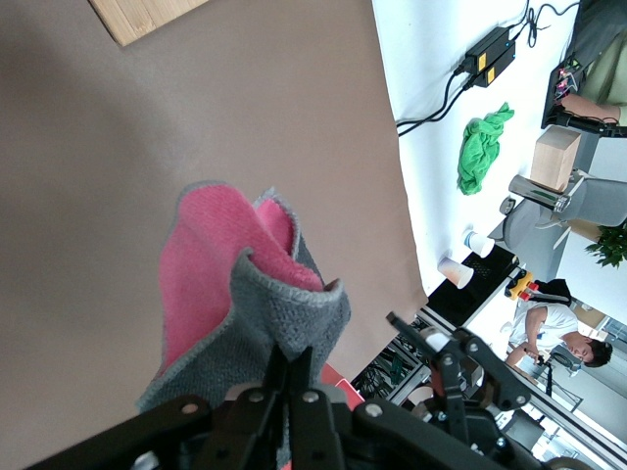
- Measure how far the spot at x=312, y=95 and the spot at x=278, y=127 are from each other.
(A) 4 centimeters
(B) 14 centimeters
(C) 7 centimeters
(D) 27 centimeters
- C
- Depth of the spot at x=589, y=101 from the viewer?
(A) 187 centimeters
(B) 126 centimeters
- B
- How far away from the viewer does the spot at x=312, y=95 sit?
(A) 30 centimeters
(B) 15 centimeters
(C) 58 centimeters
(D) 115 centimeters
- C
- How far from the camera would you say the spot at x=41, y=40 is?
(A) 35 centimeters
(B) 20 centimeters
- A
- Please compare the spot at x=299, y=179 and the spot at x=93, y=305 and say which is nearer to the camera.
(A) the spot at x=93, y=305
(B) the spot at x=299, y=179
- A
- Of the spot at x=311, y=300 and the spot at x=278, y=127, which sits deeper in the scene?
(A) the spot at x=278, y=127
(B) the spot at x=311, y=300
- A
